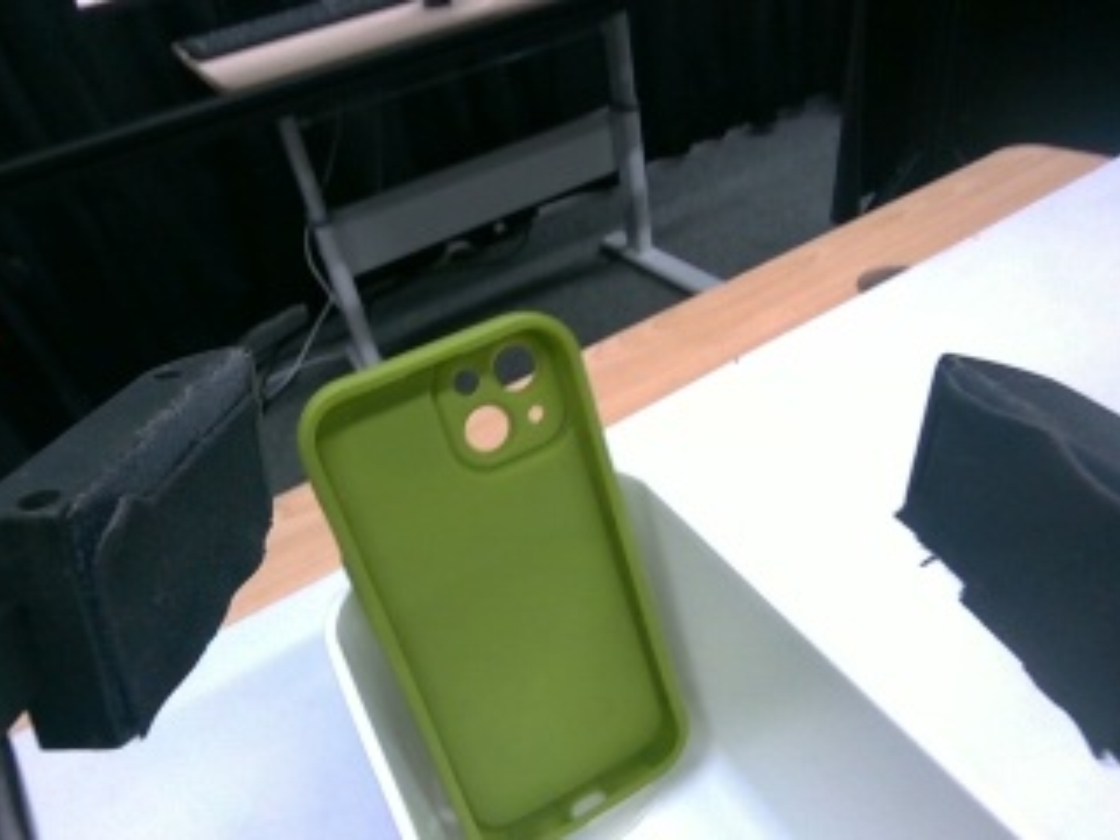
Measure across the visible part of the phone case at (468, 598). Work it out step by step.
Physical span: about 7.3 cm
Edges: (378, 634), (629, 536)
Span in the image = sqrt((629 - 378)^2 + (634 - 536)^2) = 269 px
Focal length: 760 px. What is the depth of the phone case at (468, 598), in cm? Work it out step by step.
Distance from the camera = focal length * physical span / span in the image = 760 * 7.3 / 269 = 20.6 cm
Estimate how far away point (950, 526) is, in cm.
9.2
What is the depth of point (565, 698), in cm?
22.5
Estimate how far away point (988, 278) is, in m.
0.444
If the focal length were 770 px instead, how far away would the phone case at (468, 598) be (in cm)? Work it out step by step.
Distance from the camera = focal length * physical span / span in the image = 770 * 7.3 / 269 = 20.9 cm
